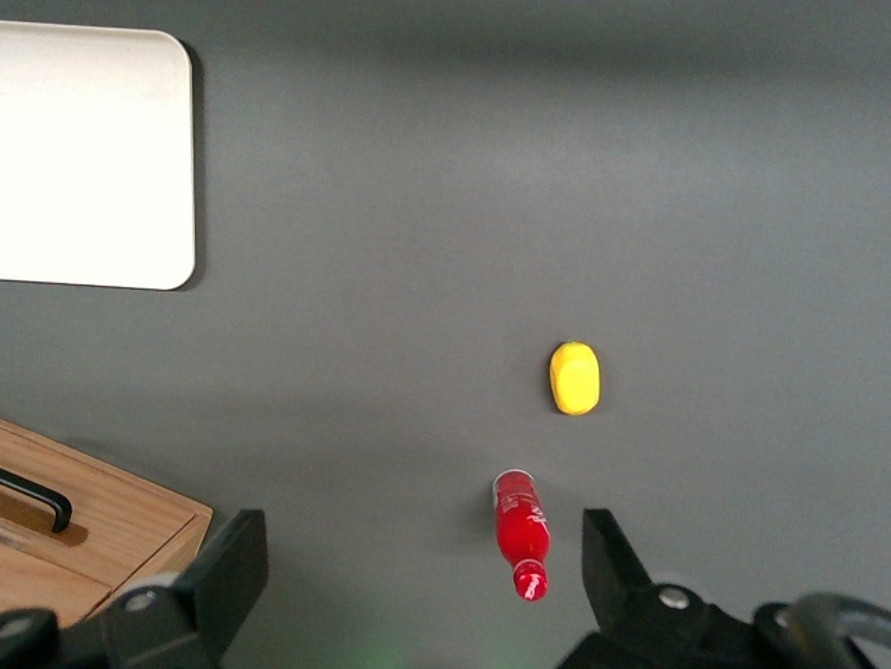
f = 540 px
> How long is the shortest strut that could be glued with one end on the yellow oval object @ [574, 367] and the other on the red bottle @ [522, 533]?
8.3 cm
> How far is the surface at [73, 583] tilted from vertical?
2°
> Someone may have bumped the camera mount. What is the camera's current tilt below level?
80°
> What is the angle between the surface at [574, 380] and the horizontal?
3°
